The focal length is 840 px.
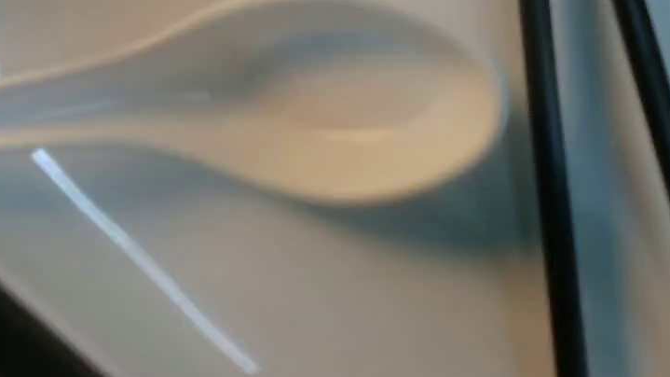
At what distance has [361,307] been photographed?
0.191 meters

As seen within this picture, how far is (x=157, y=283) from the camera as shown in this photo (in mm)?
199

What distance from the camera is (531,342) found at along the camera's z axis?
0.603ft

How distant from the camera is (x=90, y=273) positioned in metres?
0.202

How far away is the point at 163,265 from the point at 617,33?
0.112m

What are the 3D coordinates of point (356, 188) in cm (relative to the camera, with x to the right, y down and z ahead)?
(0.5, 0.0, 18.3)

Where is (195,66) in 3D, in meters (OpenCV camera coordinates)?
(-0.029, -0.026, 0.187)

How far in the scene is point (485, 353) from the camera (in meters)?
0.186

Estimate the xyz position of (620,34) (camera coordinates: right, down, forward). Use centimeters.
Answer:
(5.7, -3.1, 16.7)

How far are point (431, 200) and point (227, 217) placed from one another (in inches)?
1.81

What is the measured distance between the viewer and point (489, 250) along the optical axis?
0.597 ft

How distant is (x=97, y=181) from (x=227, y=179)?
30 millimetres

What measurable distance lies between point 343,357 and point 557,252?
0.181 feet

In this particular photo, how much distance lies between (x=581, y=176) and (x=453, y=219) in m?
0.029

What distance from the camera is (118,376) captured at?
0.206 meters

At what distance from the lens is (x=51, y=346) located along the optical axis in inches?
8.17

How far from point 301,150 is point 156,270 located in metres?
0.045

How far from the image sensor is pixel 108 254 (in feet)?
0.658
